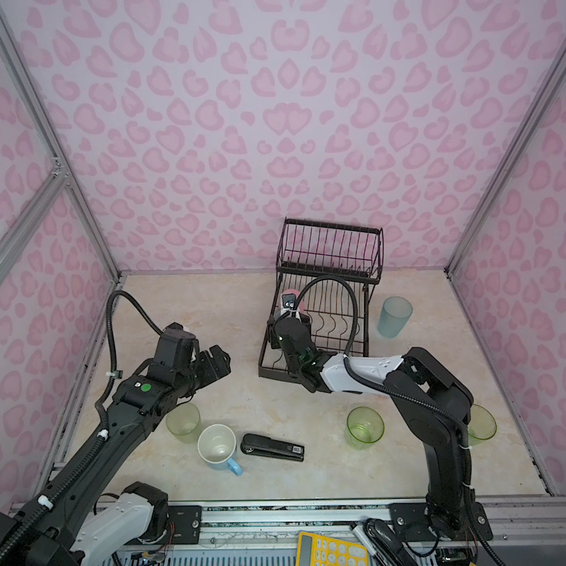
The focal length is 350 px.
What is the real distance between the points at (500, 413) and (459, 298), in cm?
42.6
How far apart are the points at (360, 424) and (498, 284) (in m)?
0.600
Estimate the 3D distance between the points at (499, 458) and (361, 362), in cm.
50.8
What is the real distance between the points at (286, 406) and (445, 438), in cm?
47.0
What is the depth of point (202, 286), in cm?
119.9
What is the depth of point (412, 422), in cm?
54.2
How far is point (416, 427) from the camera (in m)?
0.540
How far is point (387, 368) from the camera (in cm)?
57.3
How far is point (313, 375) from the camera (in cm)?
72.2
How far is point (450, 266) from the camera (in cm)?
124.0
